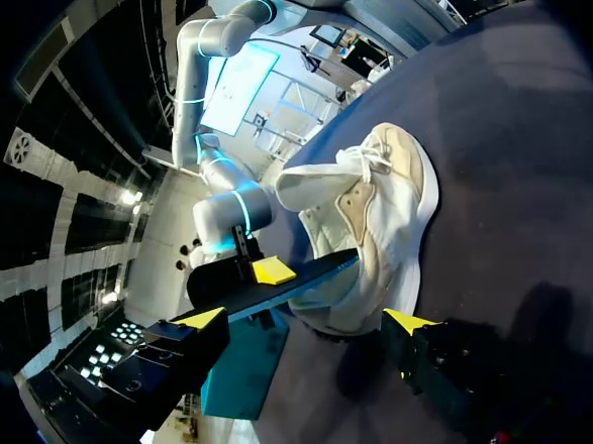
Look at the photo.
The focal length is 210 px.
Question: If I'm looking through this camera, how far away is the surface at (272, 148)? (in m) Leave out the unit.
Answer: 3.86

Question: Give the depth of the surface at (317, 225) relative to the camera. (in m) Leave out the unit.
Answer: 0.24

Question: What's the distance from my viewpoint to the surface at (150, 174)? (in m) Leave out the unit.
Answer: 5.74

Question: Along the viewing direction, how far away is the surface at (253, 76)? (in m) Leave out the unit.
Answer: 1.76

Question: Guess how far the surface at (283, 366) is from the lens. (in m) Leave out the unit.
Answer: 0.37

Question: what is distance of the surface at (134, 186) to the camera
(in m) Leave out the unit.
Answer: 5.36

Question: So how far away from us is the surface at (324, 279) in this picture? (in m) Leave out the unit.
Answer: 0.16

Question: Based on this photo, what's the distance between the surface at (283, 366) and the surface at (134, 186)? (in m) Leave out the unit.
Answer: 7.34

